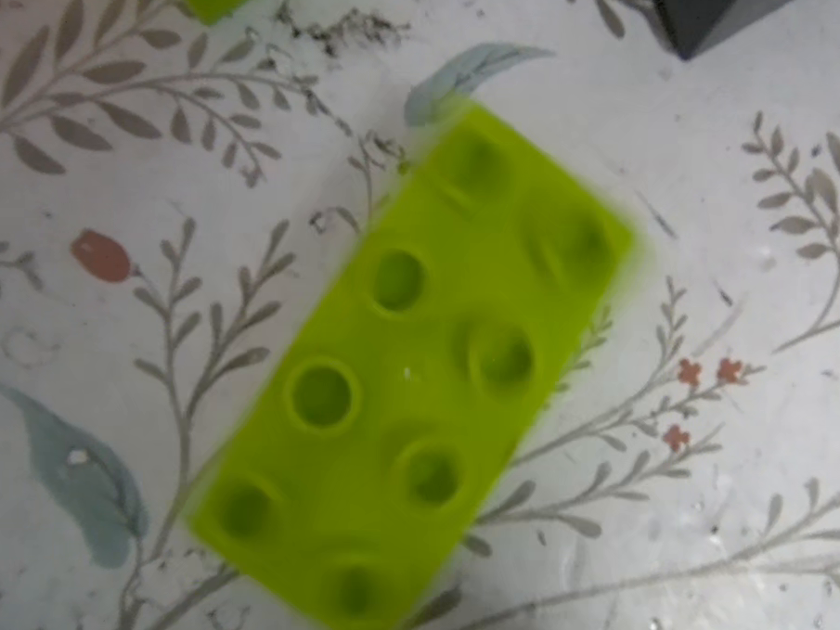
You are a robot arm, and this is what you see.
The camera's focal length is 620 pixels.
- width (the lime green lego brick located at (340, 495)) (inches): 1.4
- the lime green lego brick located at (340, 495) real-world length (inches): 2.8
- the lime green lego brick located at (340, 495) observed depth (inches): 3.6
